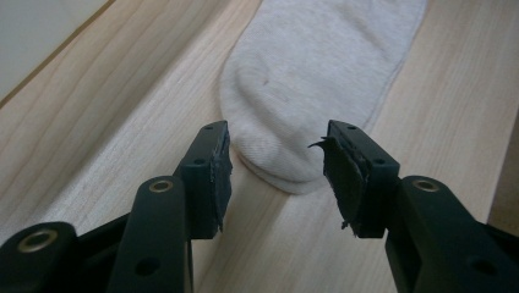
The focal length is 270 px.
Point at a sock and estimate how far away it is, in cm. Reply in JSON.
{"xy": [317, 56], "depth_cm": 14.9}
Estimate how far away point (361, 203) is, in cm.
7.7
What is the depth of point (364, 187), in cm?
7.5
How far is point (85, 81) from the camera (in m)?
0.119
